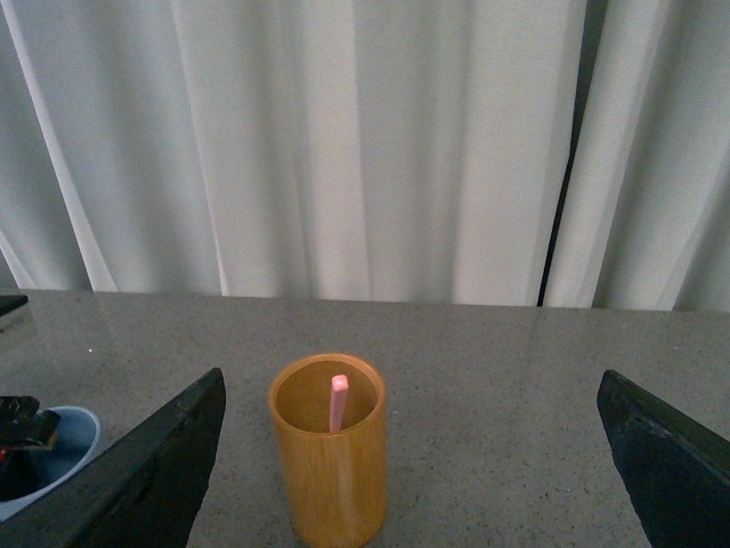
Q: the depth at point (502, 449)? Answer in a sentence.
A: From the viewpoint of this photo, point (502, 449) is 17 in away.
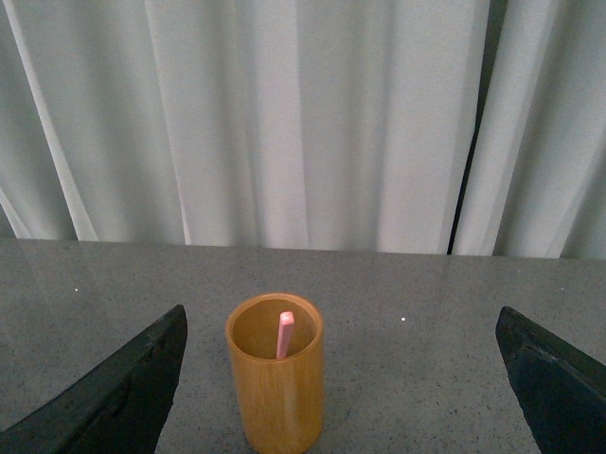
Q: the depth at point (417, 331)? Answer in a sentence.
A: From the viewpoint of this photo, point (417, 331) is 19 in away.
